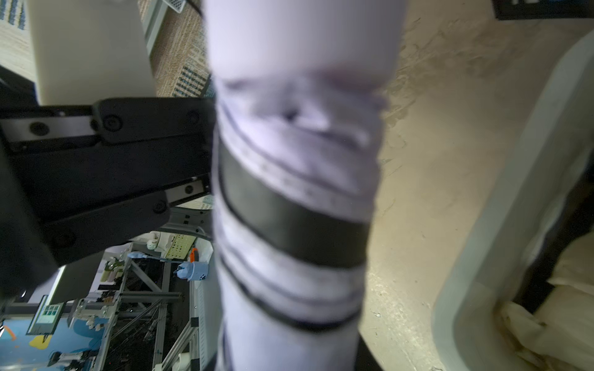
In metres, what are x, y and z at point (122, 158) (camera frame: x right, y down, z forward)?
(-0.081, -0.011, 0.098)

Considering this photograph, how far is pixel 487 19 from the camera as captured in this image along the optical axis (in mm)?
306

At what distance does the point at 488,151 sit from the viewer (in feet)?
0.854

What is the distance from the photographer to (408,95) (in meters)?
0.369

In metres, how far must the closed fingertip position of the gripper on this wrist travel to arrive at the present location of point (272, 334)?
0.046

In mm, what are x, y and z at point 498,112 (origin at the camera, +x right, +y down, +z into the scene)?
(260, -86, 264)

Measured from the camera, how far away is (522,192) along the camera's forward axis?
0.407ft

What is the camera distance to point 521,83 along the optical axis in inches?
10.03

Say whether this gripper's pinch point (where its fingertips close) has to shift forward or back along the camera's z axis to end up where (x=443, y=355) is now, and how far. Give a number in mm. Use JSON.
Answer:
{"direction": "forward", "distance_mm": 31}

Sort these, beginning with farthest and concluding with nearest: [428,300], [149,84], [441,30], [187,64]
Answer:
[187,64]
[441,30]
[428,300]
[149,84]

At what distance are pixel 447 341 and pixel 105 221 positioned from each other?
7.75 inches

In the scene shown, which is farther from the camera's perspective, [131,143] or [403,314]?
[403,314]

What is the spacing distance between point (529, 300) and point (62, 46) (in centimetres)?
35.0

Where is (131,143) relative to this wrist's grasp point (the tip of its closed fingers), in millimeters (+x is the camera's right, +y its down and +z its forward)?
(-79, -69, 5)

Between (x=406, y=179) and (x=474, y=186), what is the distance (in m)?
0.084

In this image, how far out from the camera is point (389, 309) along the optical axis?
29.0 centimetres

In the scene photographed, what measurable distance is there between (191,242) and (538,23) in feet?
3.866

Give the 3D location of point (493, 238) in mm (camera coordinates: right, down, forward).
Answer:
(121, 30, 125)

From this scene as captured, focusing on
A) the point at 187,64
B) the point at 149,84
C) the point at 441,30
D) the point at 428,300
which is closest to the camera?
the point at 149,84

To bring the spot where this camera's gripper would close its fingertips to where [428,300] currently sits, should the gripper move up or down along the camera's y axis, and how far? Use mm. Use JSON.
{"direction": "down", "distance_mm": 85}

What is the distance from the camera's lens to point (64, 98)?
0.307 feet

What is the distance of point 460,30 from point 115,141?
1.543 feet

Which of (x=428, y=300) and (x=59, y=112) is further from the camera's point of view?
(x=428, y=300)

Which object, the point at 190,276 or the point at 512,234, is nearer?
the point at 512,234

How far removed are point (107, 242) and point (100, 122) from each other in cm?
5.1

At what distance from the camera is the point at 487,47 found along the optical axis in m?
0.295

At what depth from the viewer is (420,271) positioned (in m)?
0.276
